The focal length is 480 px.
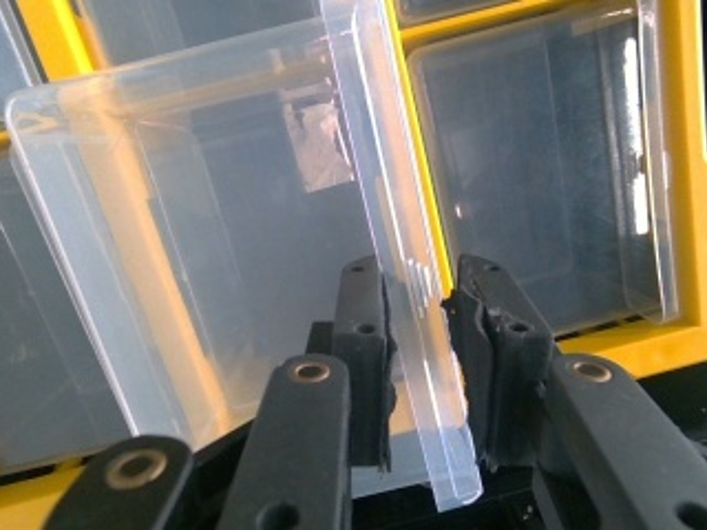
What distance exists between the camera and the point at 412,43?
0.151 metres

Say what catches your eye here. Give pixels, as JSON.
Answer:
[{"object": "clear plastic drawer", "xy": [244, 221]}]

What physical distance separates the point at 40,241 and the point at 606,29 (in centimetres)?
20.0

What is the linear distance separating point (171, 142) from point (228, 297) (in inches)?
2.13

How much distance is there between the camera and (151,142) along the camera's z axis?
0.148m

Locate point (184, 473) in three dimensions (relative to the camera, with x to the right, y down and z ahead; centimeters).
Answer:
(-1.9, 2.3, 5.5)

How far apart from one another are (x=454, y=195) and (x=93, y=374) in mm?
144

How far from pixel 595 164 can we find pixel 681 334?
0.228 ft

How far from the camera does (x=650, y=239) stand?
16.5 cm

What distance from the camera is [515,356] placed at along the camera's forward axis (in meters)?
0.074

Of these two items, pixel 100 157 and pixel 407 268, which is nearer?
pixel 407 268

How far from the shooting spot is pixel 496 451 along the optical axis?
0.263 ft

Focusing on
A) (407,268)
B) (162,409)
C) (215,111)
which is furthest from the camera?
(162,409)

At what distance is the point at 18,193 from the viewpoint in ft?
0.528

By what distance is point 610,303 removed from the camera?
178 millimetres

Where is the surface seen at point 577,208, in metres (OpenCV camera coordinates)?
(0.081, -0.020, 0.169)

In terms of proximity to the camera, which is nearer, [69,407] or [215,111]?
[215,111]

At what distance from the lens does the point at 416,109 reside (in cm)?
15.8
